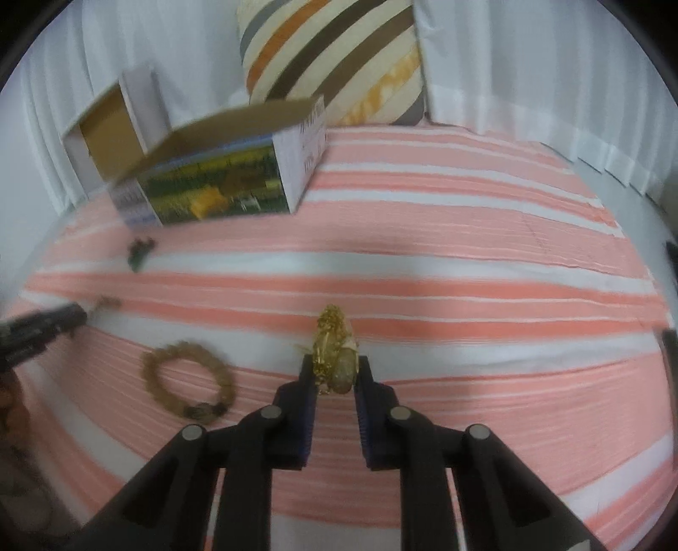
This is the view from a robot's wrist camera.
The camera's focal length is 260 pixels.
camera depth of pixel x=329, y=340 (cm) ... 10.8
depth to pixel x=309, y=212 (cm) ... 25.5
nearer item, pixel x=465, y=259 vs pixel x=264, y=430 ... pixel x=264, y=430
